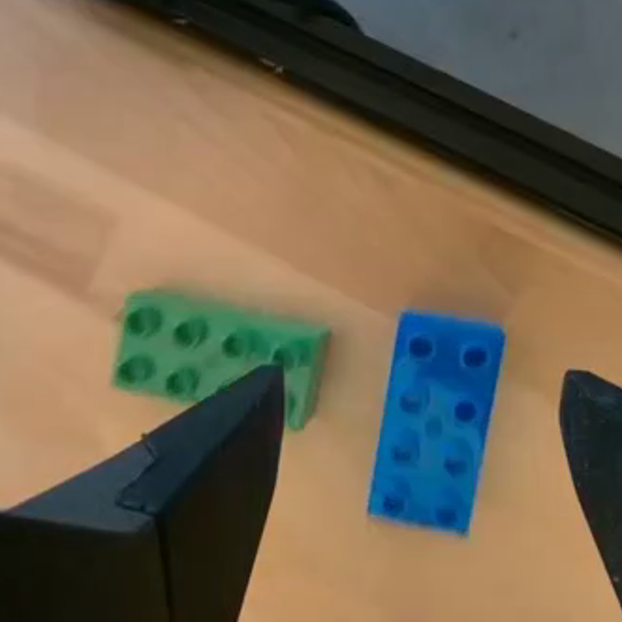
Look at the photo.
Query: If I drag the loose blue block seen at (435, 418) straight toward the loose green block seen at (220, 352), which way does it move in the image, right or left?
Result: Left.
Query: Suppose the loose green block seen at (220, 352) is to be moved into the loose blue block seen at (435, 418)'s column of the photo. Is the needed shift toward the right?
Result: Yes.
